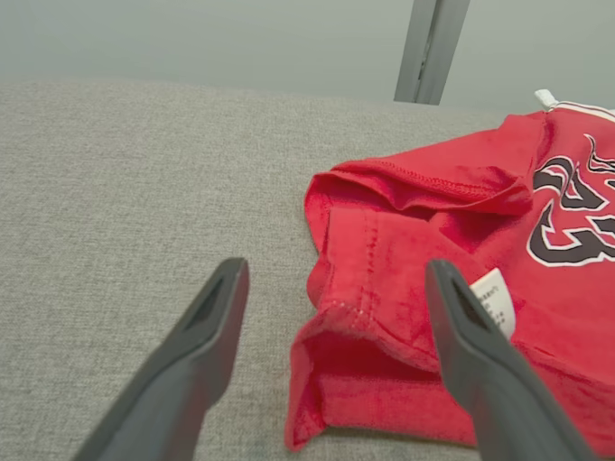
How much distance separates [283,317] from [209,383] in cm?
11.0

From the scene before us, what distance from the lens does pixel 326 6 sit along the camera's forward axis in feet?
2.019

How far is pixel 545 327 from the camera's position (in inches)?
6.88

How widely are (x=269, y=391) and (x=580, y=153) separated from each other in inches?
10.50

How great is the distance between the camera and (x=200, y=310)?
87mm

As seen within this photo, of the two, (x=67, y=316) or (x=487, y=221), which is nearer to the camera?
(x=67, y=316)

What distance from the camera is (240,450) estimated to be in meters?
0.146

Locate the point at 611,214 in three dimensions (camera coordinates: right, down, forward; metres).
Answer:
(0.187, -0.010, 0.257)

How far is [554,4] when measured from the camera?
0.615 meters

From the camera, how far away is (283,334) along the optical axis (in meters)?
0.181

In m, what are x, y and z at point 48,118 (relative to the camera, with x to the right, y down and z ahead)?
(-0.179, -0.078, 0.309)

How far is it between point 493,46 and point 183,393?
72.2 centimetres

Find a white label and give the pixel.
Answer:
(494, 299)

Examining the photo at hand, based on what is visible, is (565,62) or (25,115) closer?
(25,115)

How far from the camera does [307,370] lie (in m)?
0.138

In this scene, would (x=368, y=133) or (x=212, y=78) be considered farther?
(x=212, y=78)

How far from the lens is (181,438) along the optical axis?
0.071 meters

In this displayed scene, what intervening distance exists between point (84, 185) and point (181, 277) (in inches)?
3.73
